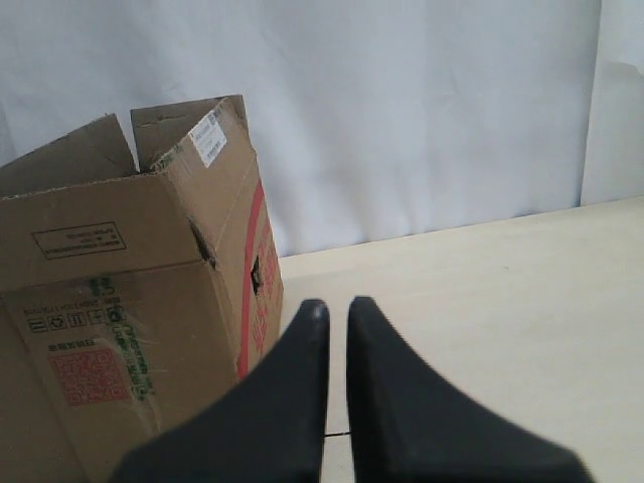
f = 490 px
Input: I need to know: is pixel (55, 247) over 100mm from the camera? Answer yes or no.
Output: Yes.
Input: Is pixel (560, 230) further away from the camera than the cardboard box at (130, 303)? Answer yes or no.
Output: Yes.
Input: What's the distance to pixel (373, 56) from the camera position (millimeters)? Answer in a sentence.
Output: Measured from the camera, pixel (373, 56) is 655mm away.
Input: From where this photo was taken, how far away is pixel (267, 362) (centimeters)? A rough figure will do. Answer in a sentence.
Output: Along the camera's viewing axis, pixel (267, 362) is 8cm out.
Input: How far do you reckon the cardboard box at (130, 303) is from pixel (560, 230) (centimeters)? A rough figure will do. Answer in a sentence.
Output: Measured point to point, the cardboard box at (130, 303) and pixel (560, 230) are 60cm apart.
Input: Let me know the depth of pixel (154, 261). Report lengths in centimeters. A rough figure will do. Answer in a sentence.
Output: From the viewpoint of this photo, pixel (154, 261) is 32cm away.
